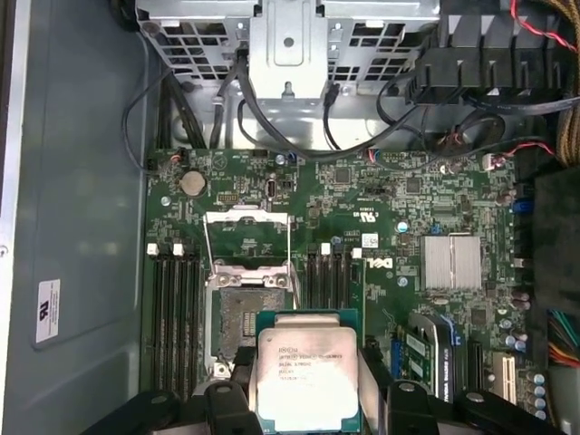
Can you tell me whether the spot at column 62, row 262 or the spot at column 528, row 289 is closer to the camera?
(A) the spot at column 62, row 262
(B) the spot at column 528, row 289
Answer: (A) the spot at column 62, row 262
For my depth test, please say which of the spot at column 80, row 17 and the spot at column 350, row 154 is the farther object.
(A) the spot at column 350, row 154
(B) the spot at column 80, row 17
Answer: (A) the spot at column 350, row 154
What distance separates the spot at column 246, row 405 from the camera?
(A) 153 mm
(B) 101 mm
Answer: (B) 101 mm
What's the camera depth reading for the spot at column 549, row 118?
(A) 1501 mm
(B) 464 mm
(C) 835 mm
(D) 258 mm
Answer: (D) 258 mm
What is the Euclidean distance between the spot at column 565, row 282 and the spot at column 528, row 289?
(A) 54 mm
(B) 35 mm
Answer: (A) 54 mm
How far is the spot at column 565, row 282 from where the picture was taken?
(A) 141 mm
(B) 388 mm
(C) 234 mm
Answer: (C) 234 mm
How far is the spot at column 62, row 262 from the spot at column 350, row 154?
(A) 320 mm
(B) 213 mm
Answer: (B) 213 mm
